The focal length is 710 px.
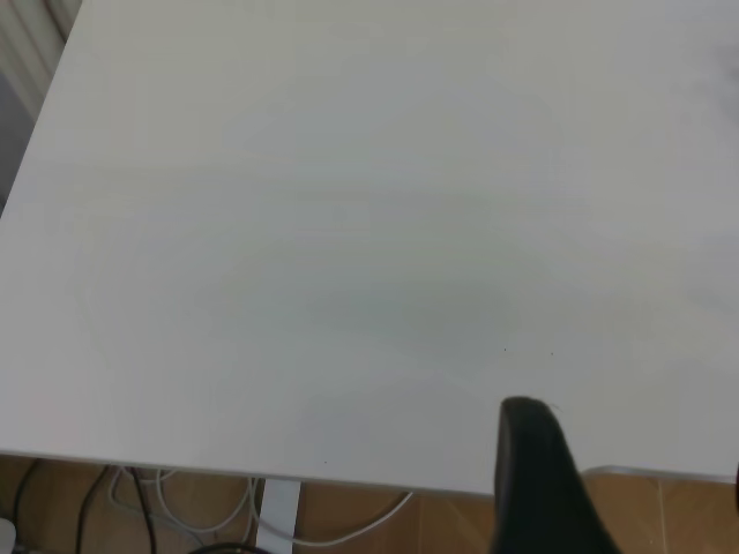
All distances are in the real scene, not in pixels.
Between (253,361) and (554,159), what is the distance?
0.274 metres

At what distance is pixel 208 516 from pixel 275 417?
89.3 centimetres

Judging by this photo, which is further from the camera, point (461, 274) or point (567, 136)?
point (567, 136)

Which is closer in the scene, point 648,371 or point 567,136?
point 648,371

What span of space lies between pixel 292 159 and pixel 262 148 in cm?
2.6

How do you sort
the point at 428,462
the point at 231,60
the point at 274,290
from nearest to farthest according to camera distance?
the point at 428,462
the point at 274,290
the point at 231,60

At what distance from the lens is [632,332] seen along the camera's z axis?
47.9cm

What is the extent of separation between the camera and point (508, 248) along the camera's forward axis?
509 mm

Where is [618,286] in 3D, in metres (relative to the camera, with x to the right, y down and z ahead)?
(0.167, 0.001, 0.494)

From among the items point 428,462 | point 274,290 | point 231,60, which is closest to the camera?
point 428,462

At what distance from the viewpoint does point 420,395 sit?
0.460m

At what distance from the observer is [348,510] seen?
4.125 ft

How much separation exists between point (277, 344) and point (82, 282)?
0.147m

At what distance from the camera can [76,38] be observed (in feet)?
1.989

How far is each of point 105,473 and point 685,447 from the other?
3.659 feet

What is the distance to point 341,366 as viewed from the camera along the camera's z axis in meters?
0.469

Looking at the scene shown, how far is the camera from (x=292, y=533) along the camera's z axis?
1.237 meters

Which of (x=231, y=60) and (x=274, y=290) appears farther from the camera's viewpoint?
(x=231, y=60)

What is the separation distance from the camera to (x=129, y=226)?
0.520 m

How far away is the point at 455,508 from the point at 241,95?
0.908m

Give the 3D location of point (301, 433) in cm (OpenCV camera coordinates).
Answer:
(-4.8, 9.4, 44.9)

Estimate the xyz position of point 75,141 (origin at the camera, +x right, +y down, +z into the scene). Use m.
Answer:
(-0.235, -0.113, 0.557)

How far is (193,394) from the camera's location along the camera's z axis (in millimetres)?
461
